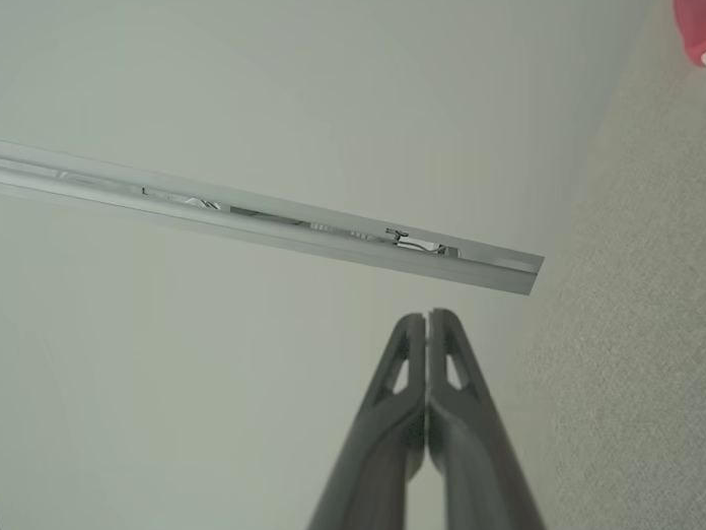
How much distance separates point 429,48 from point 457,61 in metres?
0.039

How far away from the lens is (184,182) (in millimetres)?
734

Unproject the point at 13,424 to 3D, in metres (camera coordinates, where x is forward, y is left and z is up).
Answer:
(0.980, 0.613, -0.292)

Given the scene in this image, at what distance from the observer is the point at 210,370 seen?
2.879ft

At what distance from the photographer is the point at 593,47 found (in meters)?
0.589

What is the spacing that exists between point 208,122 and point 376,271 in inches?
12.00

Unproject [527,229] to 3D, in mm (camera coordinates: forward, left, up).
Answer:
(711, -256, 51)

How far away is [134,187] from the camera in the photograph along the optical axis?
74.4 centimetres

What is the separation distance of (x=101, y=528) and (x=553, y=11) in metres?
1.256

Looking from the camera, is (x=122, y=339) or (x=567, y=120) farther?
(x=122, y=339)

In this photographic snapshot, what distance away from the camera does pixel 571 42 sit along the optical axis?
59.0cm

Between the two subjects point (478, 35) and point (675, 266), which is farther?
point (478, 35)

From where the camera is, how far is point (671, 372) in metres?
0.220

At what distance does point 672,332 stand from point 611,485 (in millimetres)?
89

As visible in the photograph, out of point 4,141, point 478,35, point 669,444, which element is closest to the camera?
point 669,444

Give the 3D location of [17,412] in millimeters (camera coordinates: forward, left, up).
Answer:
(964, 595, -266)

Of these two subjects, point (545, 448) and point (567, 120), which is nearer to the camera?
point (545, 448)

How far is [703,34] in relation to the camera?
22.0 cm

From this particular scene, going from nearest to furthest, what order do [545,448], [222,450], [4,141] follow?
[545,448] < [4,141] < [222,450]

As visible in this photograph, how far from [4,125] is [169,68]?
0.244 meters

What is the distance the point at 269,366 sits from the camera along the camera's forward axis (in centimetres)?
86.2

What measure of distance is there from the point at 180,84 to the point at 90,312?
1.312 ft

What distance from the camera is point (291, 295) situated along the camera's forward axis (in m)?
0.796
